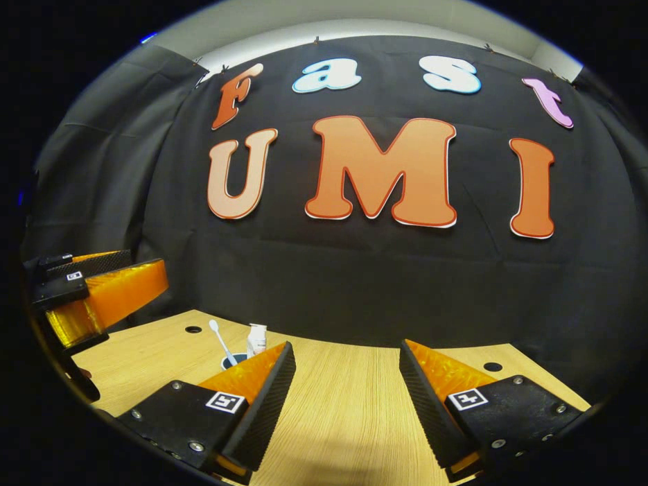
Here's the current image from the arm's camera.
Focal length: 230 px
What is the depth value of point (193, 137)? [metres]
0.686 metres.
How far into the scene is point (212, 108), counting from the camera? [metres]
0.693 metres.
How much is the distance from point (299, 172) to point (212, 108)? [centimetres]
64.6 centimetres.
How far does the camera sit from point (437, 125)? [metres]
0.426 metres.
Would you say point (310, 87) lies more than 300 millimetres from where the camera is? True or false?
True.
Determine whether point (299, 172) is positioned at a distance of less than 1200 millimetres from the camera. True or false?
True.
